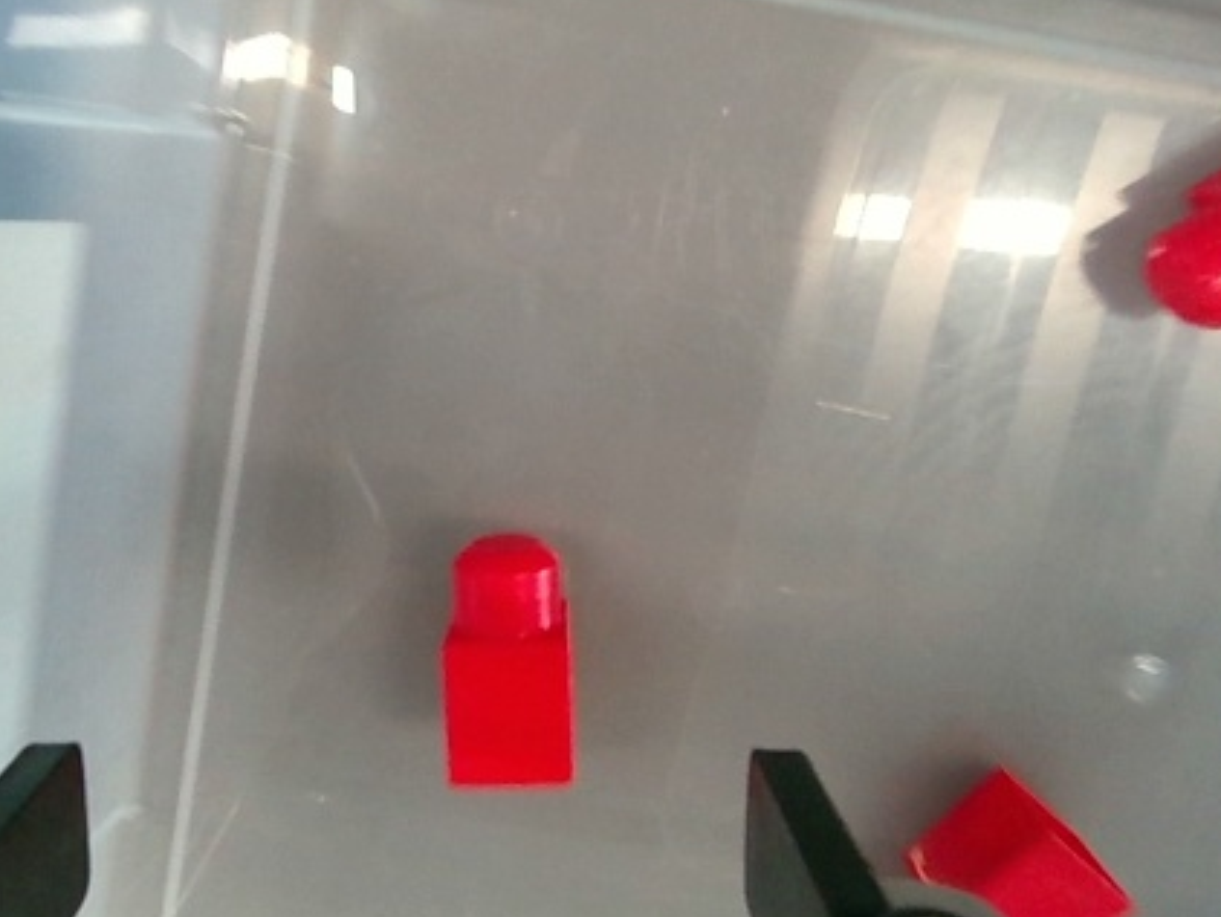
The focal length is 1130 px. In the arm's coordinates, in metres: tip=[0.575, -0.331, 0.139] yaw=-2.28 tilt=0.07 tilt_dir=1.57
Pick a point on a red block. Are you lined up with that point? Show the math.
Red block: pixel (1002, 849)
Going straight down, the gripper lands at: (467, 588)
Error right in the picture ≈ 0.133 m
Error up in the picture ≈ -0.073 m
Picture right, in the arm's axes = (cos(yaw), sin(yaw)) = (cos(-2.28), sin(-2.28)) = (-0.651, -0.759)
Picture up, in the arm's axes = (-sin(yaw), cos(yaw)) = (0.759, -0.651)
Move = error right × picture right + error up × picture up = 0.133 × (-0.651, -0.759) + (-0.073) × (0.759, -0.651) = (-0.142, -0.053) m
New position = tip + move = (0.575, -0.331) + (-0.142, -0.053) = (0.433, -0.384) m
Length of the move = √((-0.142)² + (-0.053)²) = 0.152 m
Lined up (within 0.02 m)? 0.152 ≥ 0.02, so no
